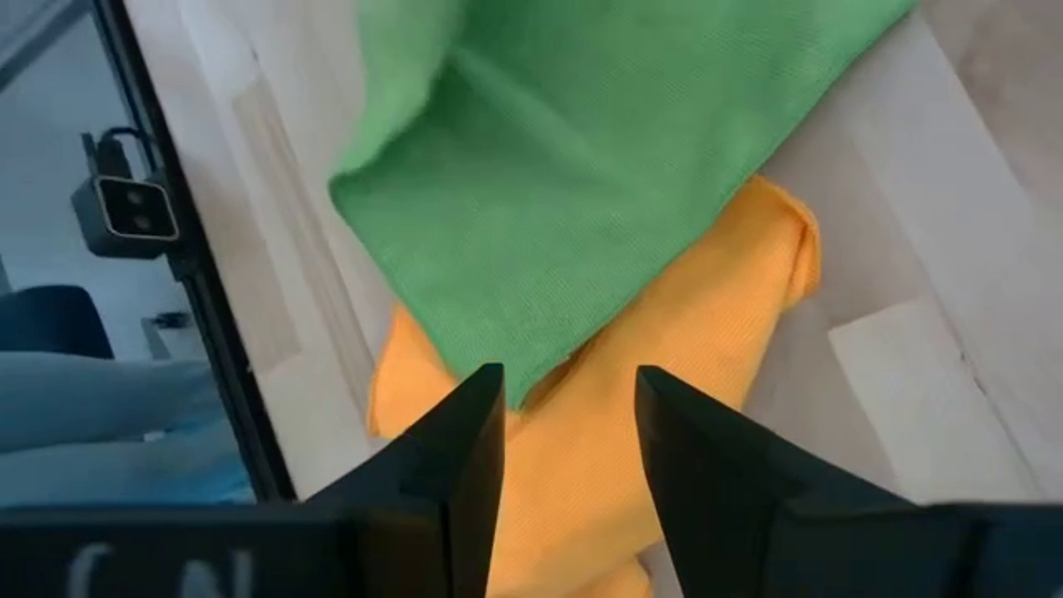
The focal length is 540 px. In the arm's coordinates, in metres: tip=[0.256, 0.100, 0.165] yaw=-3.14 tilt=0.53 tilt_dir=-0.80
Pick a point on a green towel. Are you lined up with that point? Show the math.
Green towel: pixel (573, 118)
Going straight down, the gripper lands at: (676, 345)
Gap right in the image ≈ -0.052 m
Gap up in the image ≈ 0.114 m
Image right, in the arm's axes = (cos(yaw), sin(yaw)) = (cos(-3.14), sin(-3.14)) = (-1.000, -0.002)
Image up, in the arm's axes = (-sin(yaw), cos(yaw)) = (0.002, -1.000)
Move = gap right × image right + gap up × image up = -0.052 × (-1.000, -0.002) + 0.114 × (0.002, -1.000) = (0.052, -0.114) m
Goal = tip + move = (0.256, 0.100) + (0.052, -0.114) = (0.308, -0.014) m
Length of the move = √(0.052² + (-0.114)²) = 0.125 m
Lined up (within 0.02 m)? 0.125 ≥ 0.02, so no
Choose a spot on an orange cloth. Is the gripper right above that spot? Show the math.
Orange cloth: pixel (577, 517)
Going straight down, the gripper lands at: (676, 345)
Gap right in the image ≈ -0.039 m
Gap up in the image ≈ -0.076 m
Image right, in the arm's axes = (cos(yaw), sin(yaw)) = (cos(-3.14), sin(-3.14)) = (-1.000, -0.002)
Image up, in the arm's axes = (-sin(yaw), cos(yaw)) = (0.002, -1.000)
Move = gap right × image right + gap up × image up = -0.039 × (-1.000, -0.002) + (-0.076) × (0.002, -1.000) = (0.039, 0.076) m
Goal = tip + move = (0.256, 0.100) + (0.039, 0.076) = (0.295, 0.176) m
Length of the move = √(0.039² + 0.076²) = 0.085 m
Lined up (within 0.02 m)? 0.085 ≥ 0.02, so no
